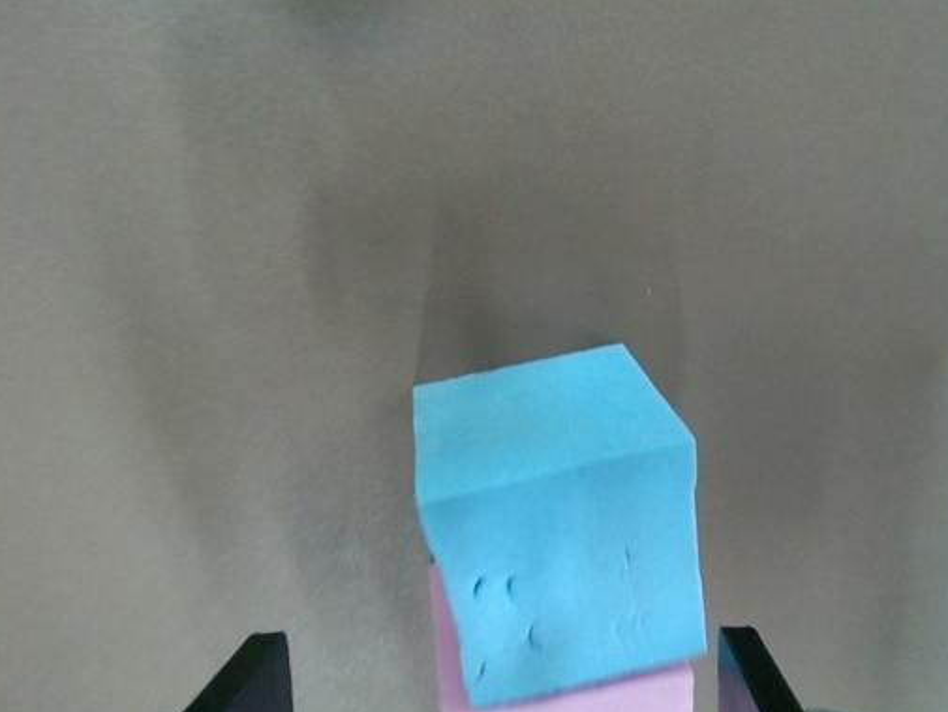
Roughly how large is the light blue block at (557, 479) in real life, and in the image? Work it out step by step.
Physical size ≈ 7.9 cm
Edges: (532, 363), (601, 681)
Apparent size = √((601 - 532)² + (681 - 363)²) = 325 px
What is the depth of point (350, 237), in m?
0.177
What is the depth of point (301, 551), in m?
0.209
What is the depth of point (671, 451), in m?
0.145
